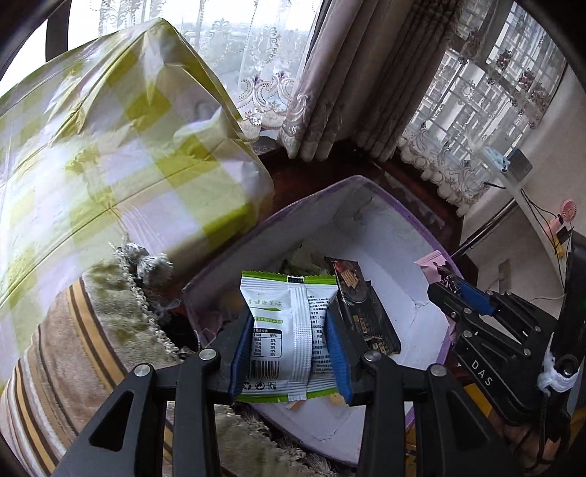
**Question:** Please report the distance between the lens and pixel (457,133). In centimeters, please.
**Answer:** 102.4cm.

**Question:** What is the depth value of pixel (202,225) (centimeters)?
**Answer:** 18.1cm.

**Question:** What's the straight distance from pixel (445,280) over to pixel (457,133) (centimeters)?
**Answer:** 153.9cm.

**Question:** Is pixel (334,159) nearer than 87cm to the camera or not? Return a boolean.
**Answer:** False

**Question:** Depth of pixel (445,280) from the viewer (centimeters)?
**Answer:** 16.0cm.

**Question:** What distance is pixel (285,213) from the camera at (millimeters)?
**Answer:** 249mm.

